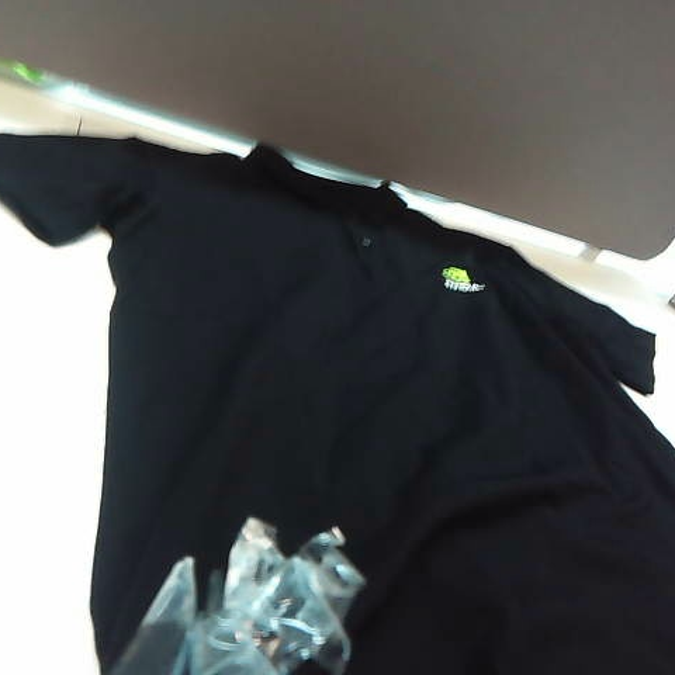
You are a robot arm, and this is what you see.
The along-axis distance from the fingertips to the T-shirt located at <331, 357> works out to 313 millimetres.
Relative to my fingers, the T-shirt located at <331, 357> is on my right.
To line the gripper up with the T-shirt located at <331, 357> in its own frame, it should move 53 millimetres to the right and 144 millimetres down.
